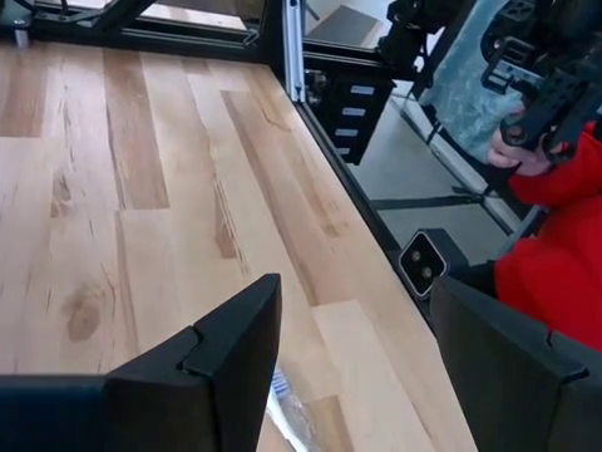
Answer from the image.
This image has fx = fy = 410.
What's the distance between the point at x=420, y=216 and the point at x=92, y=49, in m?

1.642m

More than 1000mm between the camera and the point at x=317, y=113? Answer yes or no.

no

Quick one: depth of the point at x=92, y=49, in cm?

52.5cm

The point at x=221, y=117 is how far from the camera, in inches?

19.1in

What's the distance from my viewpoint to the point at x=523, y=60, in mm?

307mm

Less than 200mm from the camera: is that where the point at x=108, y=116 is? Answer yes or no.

no

